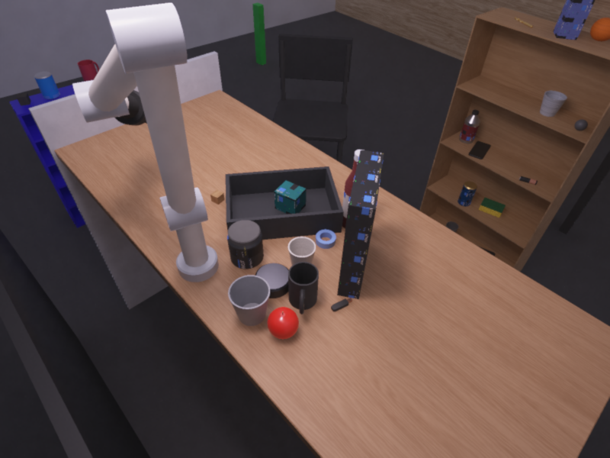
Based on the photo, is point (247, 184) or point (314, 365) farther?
point (247, 184)

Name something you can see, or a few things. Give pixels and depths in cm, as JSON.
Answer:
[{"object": "can", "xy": [274, 278], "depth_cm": 94.8}, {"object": "jar", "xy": [245, 244], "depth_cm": 94.8}, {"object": "block", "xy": [217, 197], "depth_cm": 116.1}, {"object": "box", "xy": [360, 223], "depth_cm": 78.6}]

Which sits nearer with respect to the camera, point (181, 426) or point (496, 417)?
point (496, 417)

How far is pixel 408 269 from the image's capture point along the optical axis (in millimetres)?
1022

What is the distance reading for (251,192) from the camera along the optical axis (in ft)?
3.965

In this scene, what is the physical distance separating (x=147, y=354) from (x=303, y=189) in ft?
3.928

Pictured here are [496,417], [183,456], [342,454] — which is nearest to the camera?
[342,454]

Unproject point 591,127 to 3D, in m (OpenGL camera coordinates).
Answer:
(1.121, 0.399, -1.600)

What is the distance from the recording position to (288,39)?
91.21 inches

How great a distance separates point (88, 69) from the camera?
6.599 ft

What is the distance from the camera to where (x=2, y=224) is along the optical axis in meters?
2.392

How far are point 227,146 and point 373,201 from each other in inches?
30.23

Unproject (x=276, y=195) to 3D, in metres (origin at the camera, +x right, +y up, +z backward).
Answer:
(-0.079, 0.092, -1.129)

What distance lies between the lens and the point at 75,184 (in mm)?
1469

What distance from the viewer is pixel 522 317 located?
0.928 metres

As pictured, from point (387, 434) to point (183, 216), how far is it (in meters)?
0.575

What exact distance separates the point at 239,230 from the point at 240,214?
0.617 feet

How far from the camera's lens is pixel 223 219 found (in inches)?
44.74
